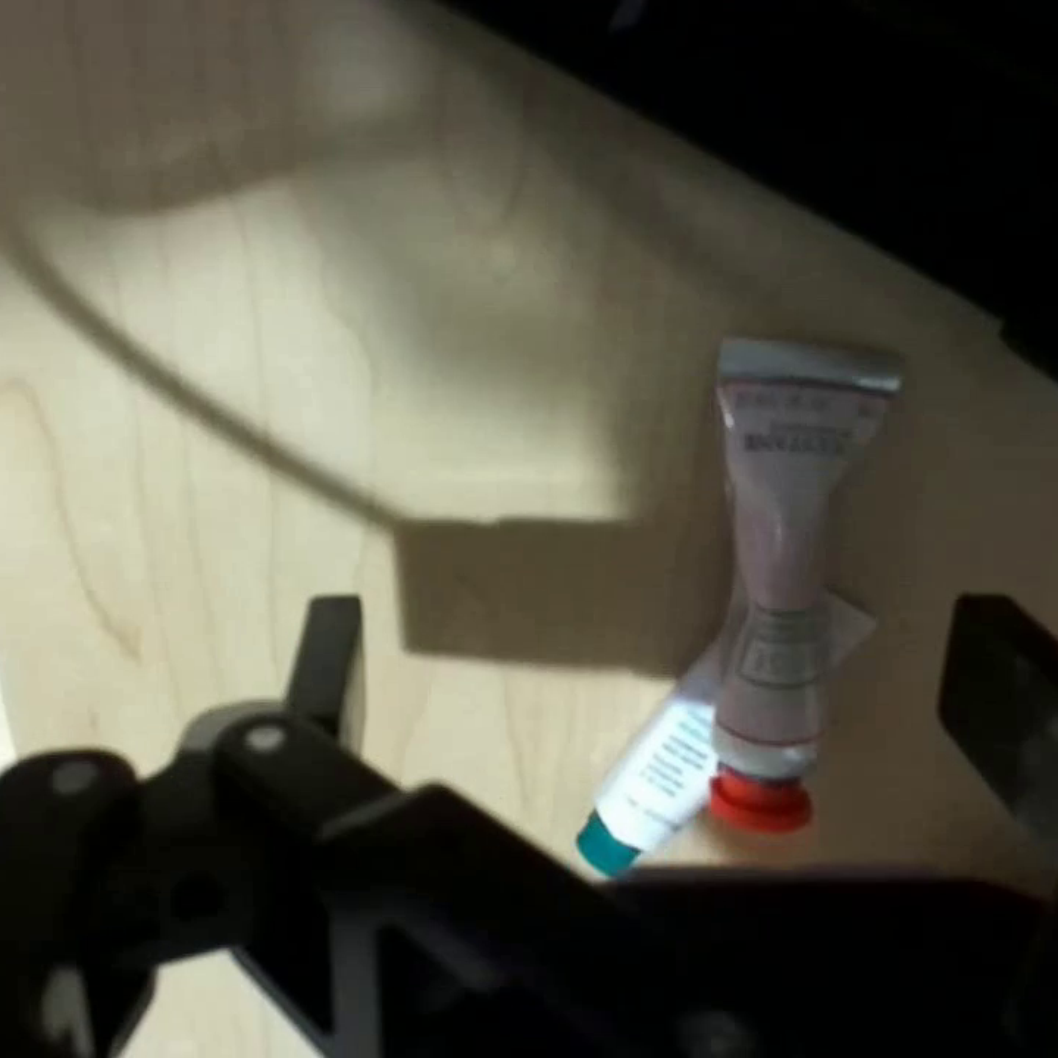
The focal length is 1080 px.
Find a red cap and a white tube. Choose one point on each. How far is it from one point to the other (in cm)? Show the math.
Red cap: at (763, 805), depth ≈ 17.9 cm
White tube: at (808, 394), depth ≈ 16.7 cm
Offset across the image ≈ 6.7 cm
Depth offset = 17.9 − 16.7 = 1.2 cm
Total distance = √(offset across the image² + depth offset²) = √(6.7² + 1.2²) = 6.8 cm
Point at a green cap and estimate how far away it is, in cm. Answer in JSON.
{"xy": [606, 854], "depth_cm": 20.5}
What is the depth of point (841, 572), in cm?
18.9
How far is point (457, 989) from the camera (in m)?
0.083
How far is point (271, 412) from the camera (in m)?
0.178
